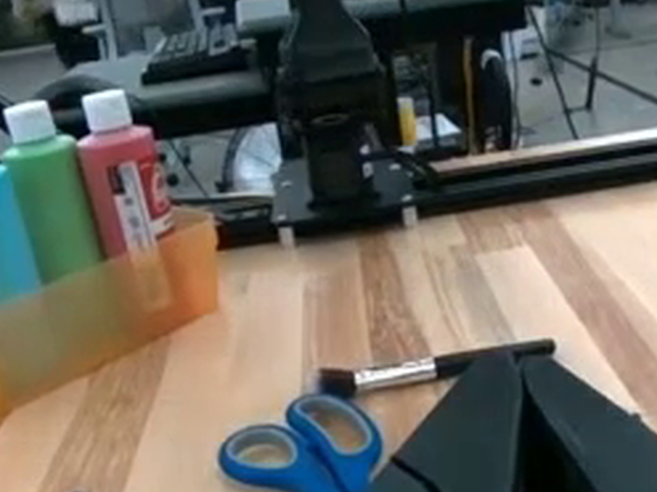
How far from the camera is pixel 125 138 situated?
1.916 feet

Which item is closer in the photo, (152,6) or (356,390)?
(356,390)

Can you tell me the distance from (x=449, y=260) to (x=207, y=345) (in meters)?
0.190

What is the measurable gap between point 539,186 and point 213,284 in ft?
0.996

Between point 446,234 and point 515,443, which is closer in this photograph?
point 515,443

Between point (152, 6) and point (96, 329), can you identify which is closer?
point (96, 329)

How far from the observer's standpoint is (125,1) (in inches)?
150.15

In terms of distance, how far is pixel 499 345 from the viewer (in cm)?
50.9

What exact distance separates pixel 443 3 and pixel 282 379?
0.873 metres

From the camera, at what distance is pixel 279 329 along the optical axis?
586 millimetres

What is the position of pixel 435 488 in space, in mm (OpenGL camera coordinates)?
(9, -20, -69)

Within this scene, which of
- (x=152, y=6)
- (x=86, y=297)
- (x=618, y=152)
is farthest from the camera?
(x=152, y=6)

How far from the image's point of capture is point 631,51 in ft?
15.796

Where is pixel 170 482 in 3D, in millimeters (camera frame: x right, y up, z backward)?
(-76, -117, -439)

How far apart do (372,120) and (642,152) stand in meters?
0.262

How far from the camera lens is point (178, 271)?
0.607 m

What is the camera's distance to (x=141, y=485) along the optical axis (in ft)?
1.447

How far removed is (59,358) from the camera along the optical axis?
0.560 meters

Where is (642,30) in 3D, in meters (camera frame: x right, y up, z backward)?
(1.838, 1.263, -4.861)

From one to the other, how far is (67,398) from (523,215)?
378 mm

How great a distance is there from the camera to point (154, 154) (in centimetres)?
59.7

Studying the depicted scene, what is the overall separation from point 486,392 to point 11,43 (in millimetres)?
4941

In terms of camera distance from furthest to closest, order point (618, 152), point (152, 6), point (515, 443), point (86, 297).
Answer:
point (152, 6), point (618, 152), point (86, 297), point (515, 443)
